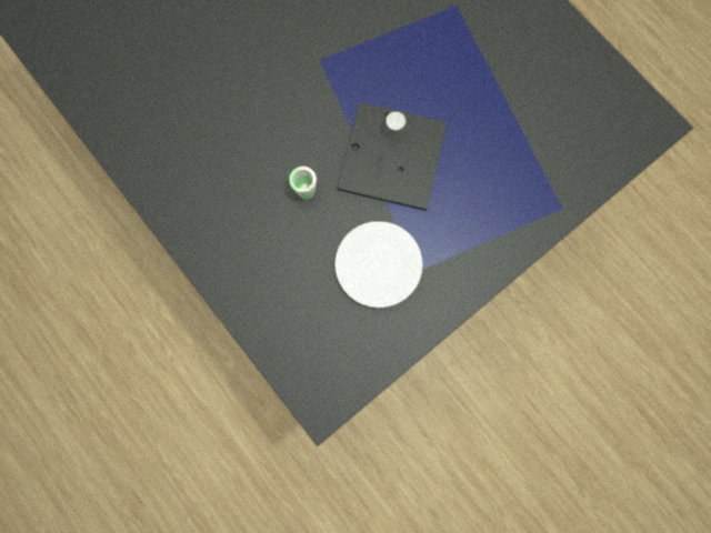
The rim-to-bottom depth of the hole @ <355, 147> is 1.1 centimeters.
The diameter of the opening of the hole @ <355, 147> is 1.7 centimeters.
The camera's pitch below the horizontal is 80 degrees.
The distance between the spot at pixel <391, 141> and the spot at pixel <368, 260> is 24.0 centimeters.
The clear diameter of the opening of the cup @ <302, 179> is 3.8 centimeters.
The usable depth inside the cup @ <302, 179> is 6.1 centimeters.
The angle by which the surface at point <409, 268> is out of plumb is 65 degrees.
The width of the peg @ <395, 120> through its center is 3.6 centimeters.
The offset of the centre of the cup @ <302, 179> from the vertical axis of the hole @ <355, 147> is 12.8 centimeters.
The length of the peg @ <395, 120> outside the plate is 4.6 centimeters.
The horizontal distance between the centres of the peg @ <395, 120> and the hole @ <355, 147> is 8.3 centimeters.
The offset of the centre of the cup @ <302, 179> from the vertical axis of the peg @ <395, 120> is 20.8 centimeters.
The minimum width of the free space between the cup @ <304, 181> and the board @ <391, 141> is 4.2 centimeters.
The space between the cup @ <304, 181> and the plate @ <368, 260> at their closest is 10.3 centimeters.
